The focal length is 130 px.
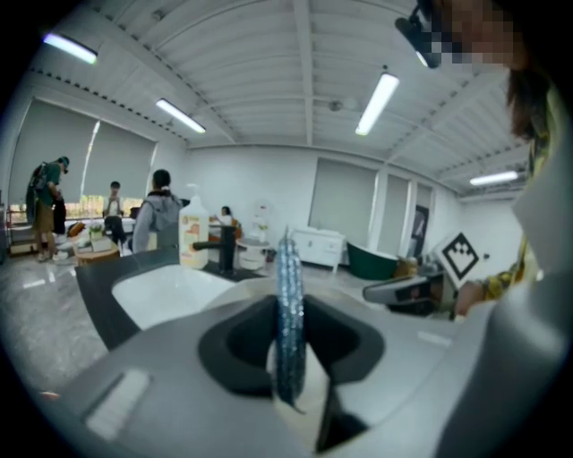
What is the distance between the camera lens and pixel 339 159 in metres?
2.965

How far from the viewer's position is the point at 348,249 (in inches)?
107.04

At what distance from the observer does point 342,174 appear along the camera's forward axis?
303.0cm

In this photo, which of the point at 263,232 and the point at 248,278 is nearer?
the point at 248,278

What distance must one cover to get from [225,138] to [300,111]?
2313mm

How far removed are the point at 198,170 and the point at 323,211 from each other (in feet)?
12.430

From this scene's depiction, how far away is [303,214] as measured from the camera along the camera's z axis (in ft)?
10.379

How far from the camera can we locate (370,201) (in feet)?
9.803

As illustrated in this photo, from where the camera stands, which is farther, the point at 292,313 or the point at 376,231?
the point at 376,231

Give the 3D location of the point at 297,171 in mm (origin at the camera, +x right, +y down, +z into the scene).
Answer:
(242, -1429, 3111)

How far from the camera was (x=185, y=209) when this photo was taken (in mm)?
415

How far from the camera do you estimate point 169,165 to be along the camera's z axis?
3.010 metres

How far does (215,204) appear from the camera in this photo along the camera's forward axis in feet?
11.163

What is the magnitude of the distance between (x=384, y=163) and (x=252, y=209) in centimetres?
354.2

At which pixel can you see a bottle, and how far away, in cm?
[193, 237], 42.6 cm

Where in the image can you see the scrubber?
[289, 321]

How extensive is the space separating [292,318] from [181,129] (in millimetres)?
4669

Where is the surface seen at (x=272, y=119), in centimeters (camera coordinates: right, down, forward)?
(-31.3, -229.8, 232.0)
